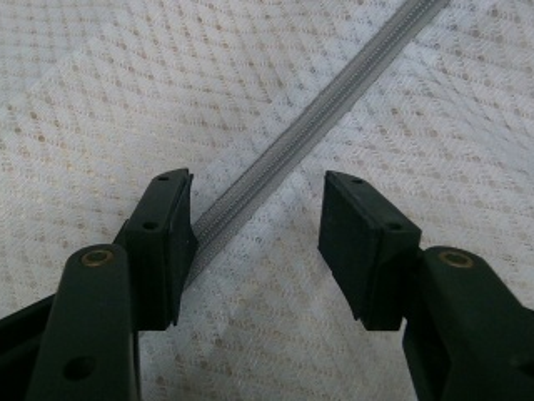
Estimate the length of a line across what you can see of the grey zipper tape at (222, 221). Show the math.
Actual span ≈ 1.1 cm
Edge pixels: (294, 121), (316, 141)
Span in the image = √((316 - 294)² + (141 - 121)²) = 30 px
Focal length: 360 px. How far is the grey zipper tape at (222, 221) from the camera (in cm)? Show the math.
Distance from the camera = focal length × actual span / span in the image = 360 × 1.1 / 30 = 13.2 cm
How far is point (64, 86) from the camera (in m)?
0.135
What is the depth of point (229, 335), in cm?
10.9
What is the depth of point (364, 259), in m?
0.078
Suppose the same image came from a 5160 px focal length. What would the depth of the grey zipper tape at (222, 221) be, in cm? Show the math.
Distance from the camera = focal length × actual span / span in the image = 5160 × 1.1 / 30 = 189.2 cm
